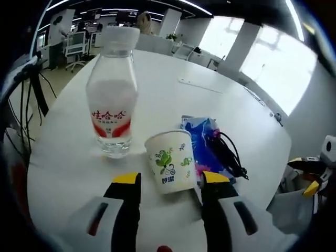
A grasp on the paper cup @ (170, 161) requires a jaw opening of about 6.1 cm.
The blue packet @ (202, 142) lies at a distance from the paper cup @ (170, 161) of about 9.9 cm.
Of the pair the paper cup @ (170, 161) and the blue packet @ (202, 142), the one farther out is the blue packet.
